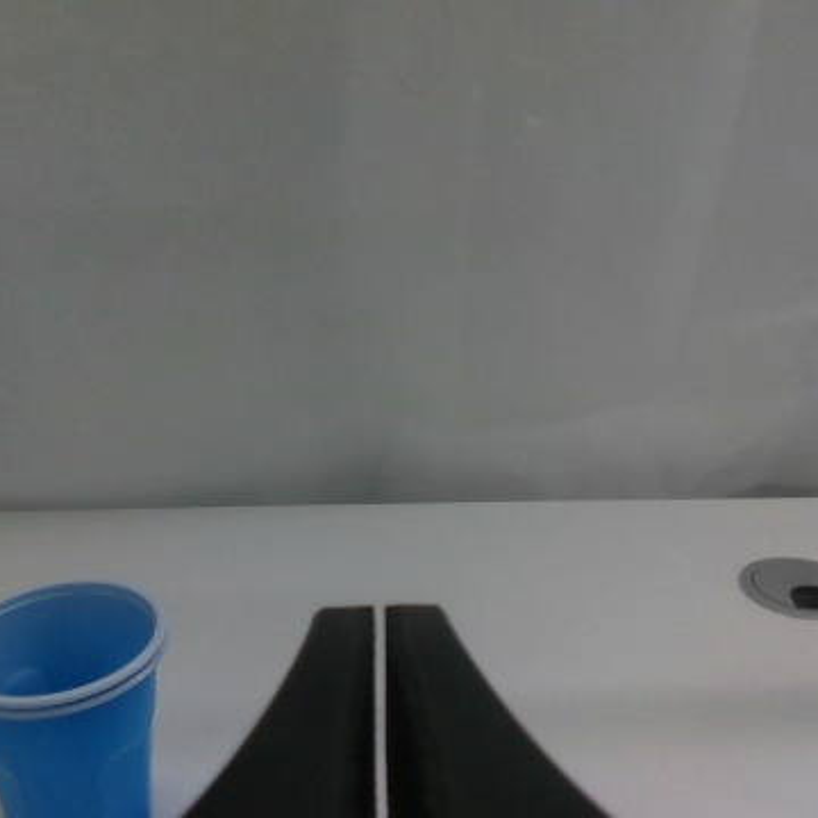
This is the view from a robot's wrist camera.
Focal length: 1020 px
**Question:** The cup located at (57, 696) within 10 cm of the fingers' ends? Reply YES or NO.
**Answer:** NO

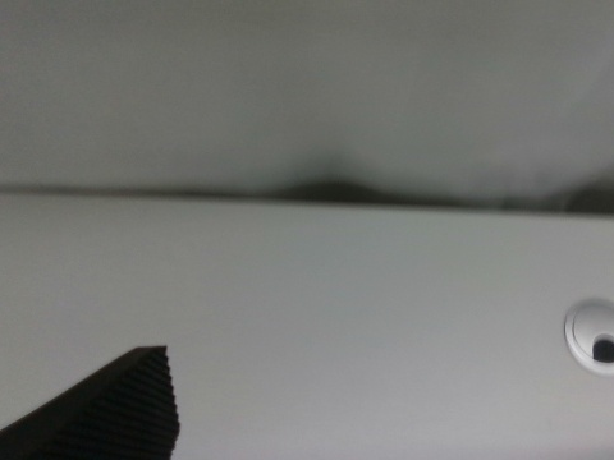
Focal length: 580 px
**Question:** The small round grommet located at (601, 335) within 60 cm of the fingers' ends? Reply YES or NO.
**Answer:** YES

